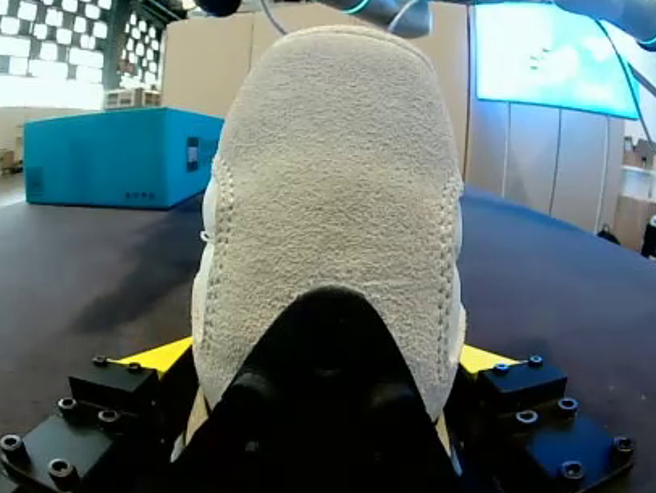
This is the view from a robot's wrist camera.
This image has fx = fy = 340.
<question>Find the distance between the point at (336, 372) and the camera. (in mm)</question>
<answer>69 mm</answer>
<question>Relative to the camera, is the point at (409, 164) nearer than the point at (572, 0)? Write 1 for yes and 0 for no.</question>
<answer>1</answer>
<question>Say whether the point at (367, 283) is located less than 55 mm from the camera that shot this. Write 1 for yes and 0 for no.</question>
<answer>0</answer>
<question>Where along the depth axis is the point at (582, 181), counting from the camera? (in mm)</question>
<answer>2080 mm</answer>
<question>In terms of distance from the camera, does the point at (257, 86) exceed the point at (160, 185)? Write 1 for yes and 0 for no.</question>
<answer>0</answer>
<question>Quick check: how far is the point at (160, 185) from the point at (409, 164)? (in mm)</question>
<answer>422 mm</answer>
